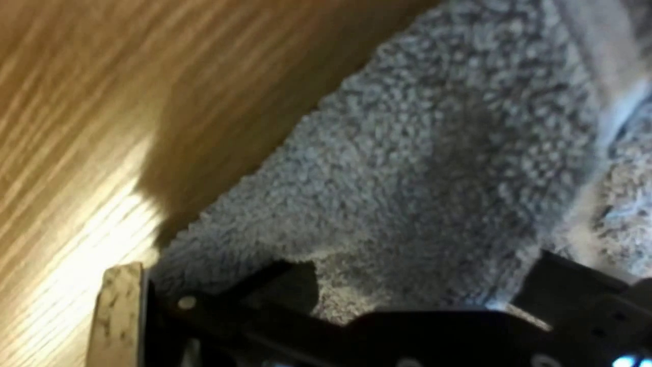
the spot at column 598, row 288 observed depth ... 4 inches
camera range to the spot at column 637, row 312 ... 3 inches
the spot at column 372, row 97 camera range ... 4 inches
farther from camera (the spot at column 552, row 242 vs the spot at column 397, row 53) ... the spot at column 552, row 242
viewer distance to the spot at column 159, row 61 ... 3 inches
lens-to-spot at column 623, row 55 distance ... 3 inches
